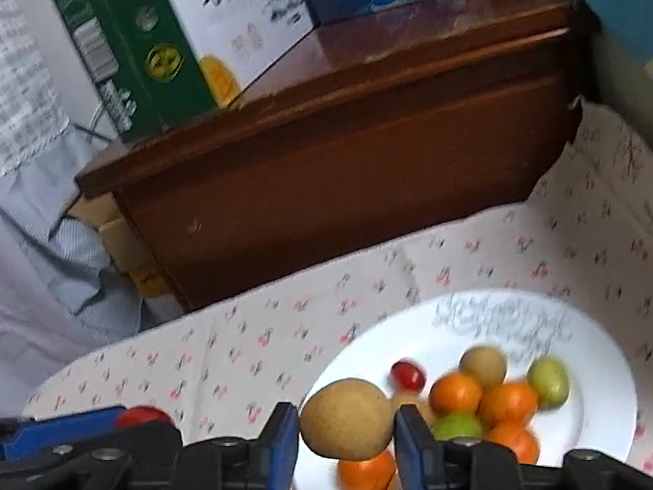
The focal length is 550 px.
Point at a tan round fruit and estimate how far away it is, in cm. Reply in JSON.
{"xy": [344, 422], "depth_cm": 14.0}
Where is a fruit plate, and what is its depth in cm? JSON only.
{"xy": [528, 326], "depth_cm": 34.2}
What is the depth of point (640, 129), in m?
0.334
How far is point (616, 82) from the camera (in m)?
0.356
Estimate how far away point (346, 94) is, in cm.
41.3
